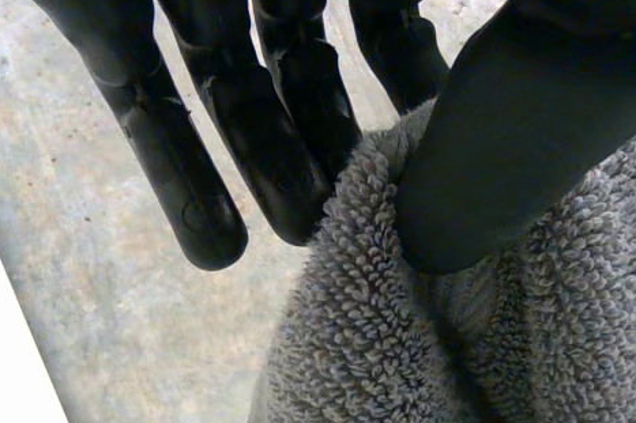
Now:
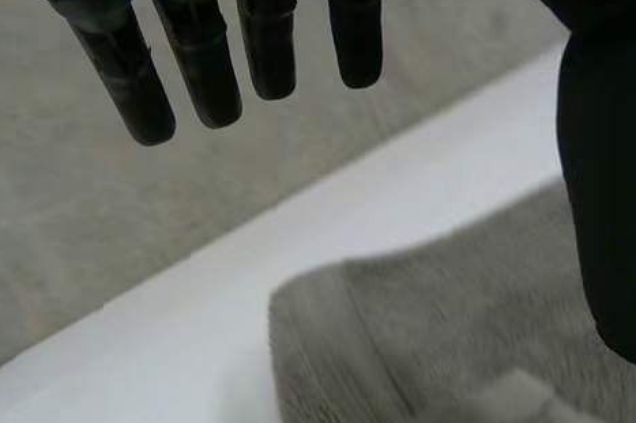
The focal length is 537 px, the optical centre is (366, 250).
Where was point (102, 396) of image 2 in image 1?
out of view
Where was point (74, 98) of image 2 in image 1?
[251, 350]
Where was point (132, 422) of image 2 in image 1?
out of view
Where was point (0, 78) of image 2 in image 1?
[206, 335]
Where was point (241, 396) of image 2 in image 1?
out of view
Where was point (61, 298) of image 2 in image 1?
out of view
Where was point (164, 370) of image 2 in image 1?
out of view
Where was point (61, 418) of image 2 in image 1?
out of view
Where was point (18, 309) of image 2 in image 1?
out of view
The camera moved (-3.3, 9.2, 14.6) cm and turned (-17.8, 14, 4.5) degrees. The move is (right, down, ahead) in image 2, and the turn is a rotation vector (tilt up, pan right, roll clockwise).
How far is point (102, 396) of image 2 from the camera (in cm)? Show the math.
In image 1: out of view, so can't triangulate
Depth by eye ≈ 41.9 cm
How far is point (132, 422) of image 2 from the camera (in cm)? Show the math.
In image 1: out of view, so can't triangulate
Depth by eye ≈ 36.7 cm
